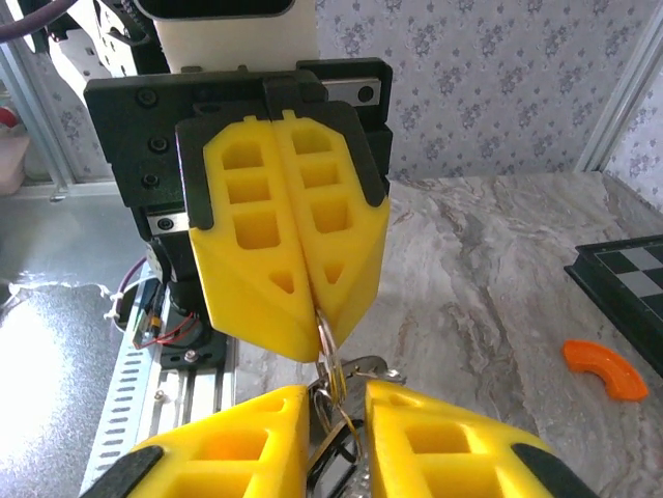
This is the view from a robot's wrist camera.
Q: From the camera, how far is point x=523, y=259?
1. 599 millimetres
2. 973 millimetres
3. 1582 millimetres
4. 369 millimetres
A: 1.
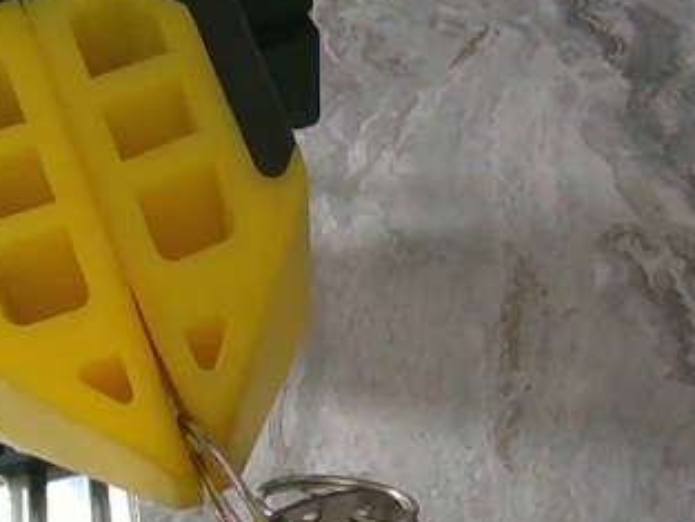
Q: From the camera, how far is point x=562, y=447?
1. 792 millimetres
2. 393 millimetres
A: 2.
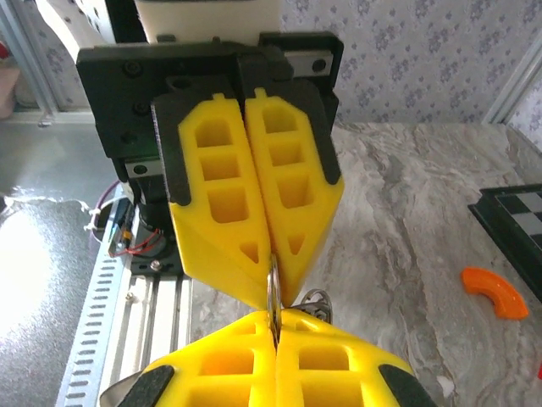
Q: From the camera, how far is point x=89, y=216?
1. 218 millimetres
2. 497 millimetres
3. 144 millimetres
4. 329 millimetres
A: 2.
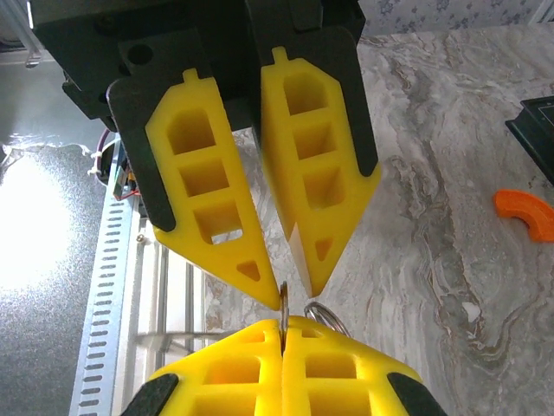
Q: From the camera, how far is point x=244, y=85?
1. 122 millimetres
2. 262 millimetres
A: 1.
